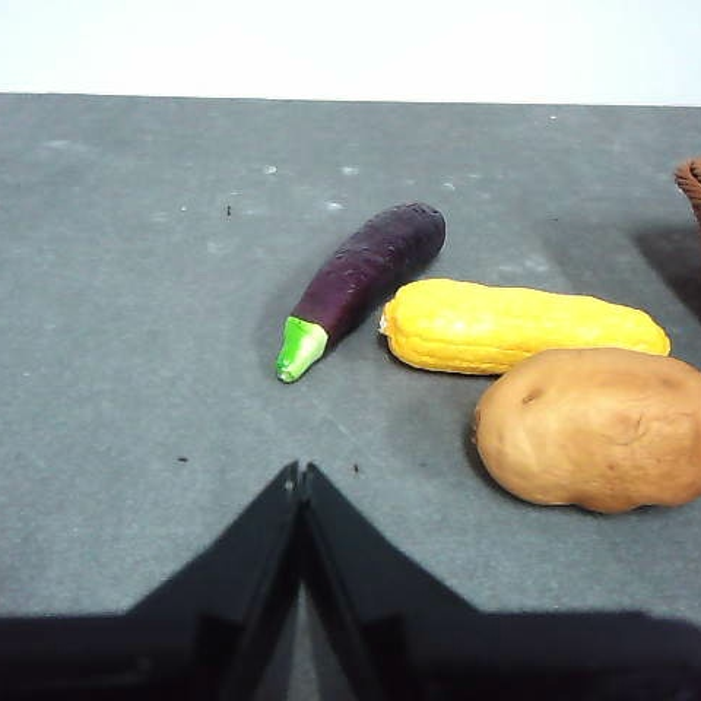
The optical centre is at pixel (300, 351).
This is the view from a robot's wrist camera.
From the spot where the gripper fingertips meet, where is the potato? I want three numbers in meters, along the camera axes x right, y down, z forward.
(0.103, 0.000, 0.097)
Using camera axes x right, y down, z forward, what displacement in meters would take the gripper's fingertips to the yellow corn cob?
(0.066, -0.039, 0.172)
vector from the fingertips to the eggplant, camera axes (x right, y down, z forward), in meters?
(0.054, -0.088, 0.235)
